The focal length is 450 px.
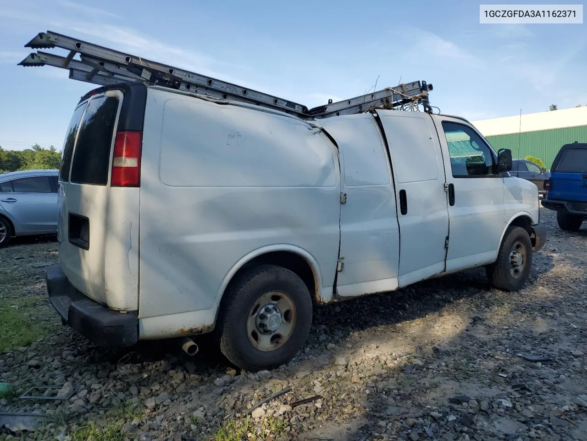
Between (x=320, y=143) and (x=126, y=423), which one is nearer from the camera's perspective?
(x=126, y=423)

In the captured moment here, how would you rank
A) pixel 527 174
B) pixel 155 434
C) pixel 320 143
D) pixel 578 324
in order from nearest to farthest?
pixel 155 434
pixel 320 143
pixel 578 324
pixel 527 174

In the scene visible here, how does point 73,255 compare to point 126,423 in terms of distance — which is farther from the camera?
point 73,255

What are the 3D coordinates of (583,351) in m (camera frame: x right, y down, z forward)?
(2.49, 1.12, 3.82)

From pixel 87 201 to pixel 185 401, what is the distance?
58.9 inches

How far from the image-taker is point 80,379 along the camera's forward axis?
10.8 feet

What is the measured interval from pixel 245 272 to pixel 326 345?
3.91 feet

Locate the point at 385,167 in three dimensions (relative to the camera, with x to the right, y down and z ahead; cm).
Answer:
(85, -49, 412)

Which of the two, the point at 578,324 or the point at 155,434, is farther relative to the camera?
the point at 578,324

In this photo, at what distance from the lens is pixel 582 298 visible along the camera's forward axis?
5.33 metres

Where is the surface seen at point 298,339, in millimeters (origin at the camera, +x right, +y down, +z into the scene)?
(38, 928, 3486)

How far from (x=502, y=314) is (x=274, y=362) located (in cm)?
281

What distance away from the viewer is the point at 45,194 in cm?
937

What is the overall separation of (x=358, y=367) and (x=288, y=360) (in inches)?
21.8

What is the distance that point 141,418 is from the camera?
2.78 meters

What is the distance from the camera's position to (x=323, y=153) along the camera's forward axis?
3727 millimetres

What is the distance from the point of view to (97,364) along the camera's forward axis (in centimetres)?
352

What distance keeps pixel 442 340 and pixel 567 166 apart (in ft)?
26.6

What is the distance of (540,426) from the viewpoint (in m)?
2.71

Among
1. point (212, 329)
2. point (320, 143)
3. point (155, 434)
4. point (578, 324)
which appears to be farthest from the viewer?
point (578, 324)

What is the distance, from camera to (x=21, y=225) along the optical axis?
905 centimetres

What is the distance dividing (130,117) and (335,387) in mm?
2283

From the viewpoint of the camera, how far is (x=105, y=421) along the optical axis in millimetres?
2756
